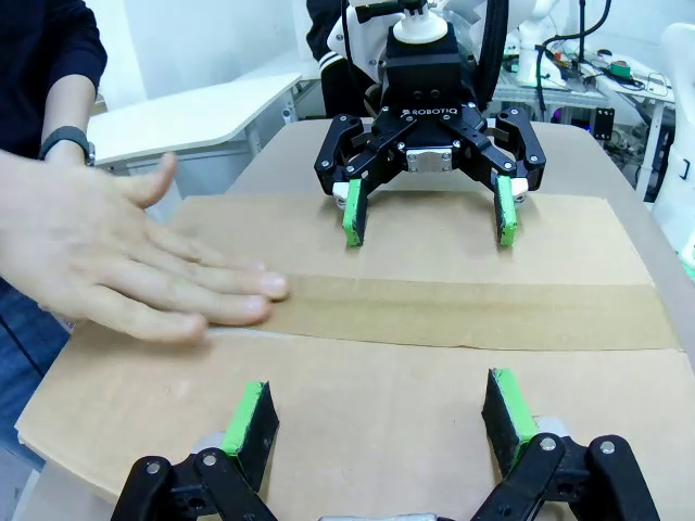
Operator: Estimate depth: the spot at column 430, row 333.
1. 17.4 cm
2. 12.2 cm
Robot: 1
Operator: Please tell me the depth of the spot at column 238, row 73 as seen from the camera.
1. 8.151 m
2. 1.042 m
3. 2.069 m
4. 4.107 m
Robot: 3
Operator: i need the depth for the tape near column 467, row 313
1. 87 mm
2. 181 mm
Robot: 2
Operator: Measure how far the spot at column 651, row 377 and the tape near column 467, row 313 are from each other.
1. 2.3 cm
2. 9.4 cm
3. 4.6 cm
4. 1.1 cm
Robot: 2
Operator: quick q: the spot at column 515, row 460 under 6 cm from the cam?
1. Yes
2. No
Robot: 2
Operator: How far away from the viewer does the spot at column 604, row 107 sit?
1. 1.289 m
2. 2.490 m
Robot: 1
